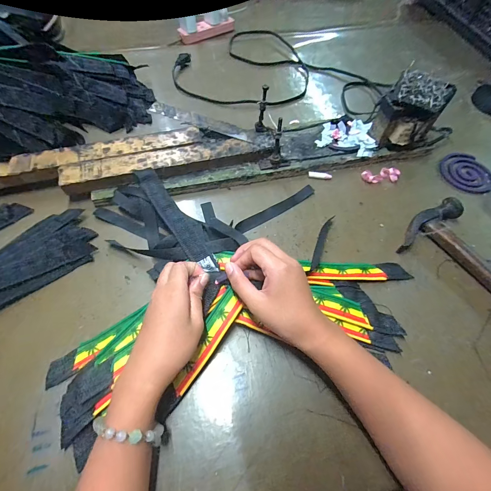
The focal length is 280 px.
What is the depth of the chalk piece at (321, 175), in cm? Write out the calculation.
Edges: (308, 174), (332, 177)
Real size ≈ 4.1 cm
Size in pixels = √((332 - 308)² + (177 - 174)²) = 24 px
Depth = focal length × real size / size in pixels = 280 × 4.1 / 24 = 47.8 cm
